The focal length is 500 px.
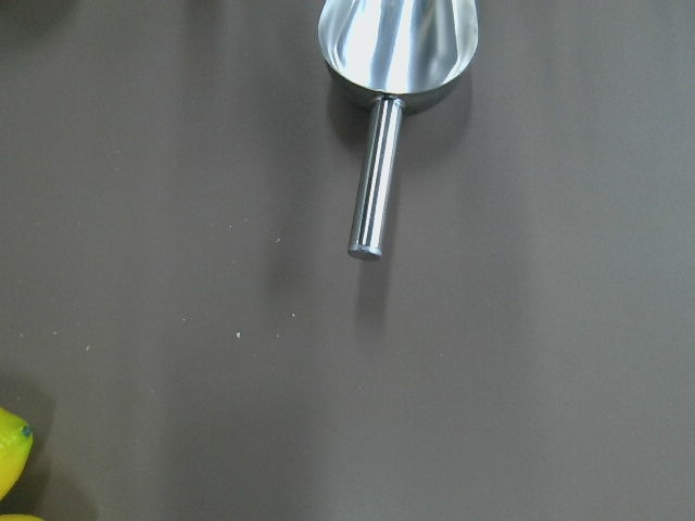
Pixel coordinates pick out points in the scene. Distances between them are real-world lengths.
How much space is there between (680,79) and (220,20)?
31.2 cm

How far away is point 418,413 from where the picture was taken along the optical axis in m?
0.307

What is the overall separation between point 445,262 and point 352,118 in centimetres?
11.4

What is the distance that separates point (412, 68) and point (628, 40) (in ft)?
0.501

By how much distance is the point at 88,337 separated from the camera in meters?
0.322

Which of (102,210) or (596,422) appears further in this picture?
(102,210)

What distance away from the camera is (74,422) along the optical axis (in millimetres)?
315

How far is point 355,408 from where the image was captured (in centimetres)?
30.9

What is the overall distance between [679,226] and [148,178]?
1.132 ft

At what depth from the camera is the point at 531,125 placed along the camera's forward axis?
1.081ft

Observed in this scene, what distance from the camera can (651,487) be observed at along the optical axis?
0.295 meters

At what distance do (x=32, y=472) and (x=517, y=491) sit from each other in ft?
0.978

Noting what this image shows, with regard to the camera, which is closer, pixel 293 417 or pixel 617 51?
pixel 293 417

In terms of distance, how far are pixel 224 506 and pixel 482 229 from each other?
0.768 feet

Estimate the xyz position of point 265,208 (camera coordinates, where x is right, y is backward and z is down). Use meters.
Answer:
(-0.055, -0.329, -0.033)

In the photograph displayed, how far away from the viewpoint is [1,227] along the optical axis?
0.335 m

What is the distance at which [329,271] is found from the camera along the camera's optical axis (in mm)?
322

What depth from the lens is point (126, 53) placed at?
0.349 metres

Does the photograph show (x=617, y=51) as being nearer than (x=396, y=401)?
No

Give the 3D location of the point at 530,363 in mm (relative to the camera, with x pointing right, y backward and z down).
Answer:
(112, -308, 64)

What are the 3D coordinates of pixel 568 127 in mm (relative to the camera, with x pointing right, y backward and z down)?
(144, -328, -86)
